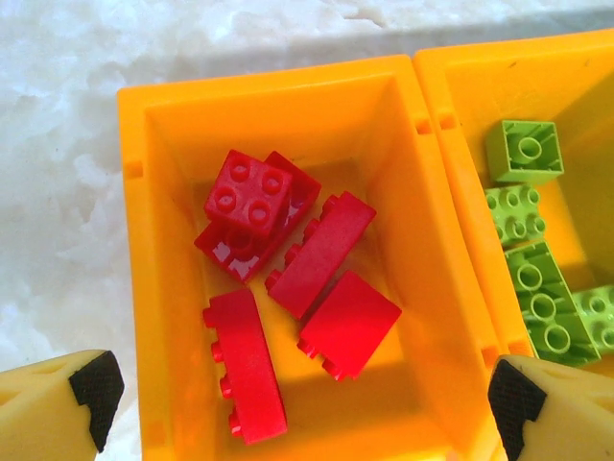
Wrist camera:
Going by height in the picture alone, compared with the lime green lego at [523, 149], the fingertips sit lower.
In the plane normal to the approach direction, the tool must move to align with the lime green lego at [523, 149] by 127 mm to the right and 21 mm up.
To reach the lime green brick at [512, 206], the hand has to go right.
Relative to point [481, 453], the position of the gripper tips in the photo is higher.
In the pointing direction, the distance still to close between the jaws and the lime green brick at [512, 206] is 118 mm.
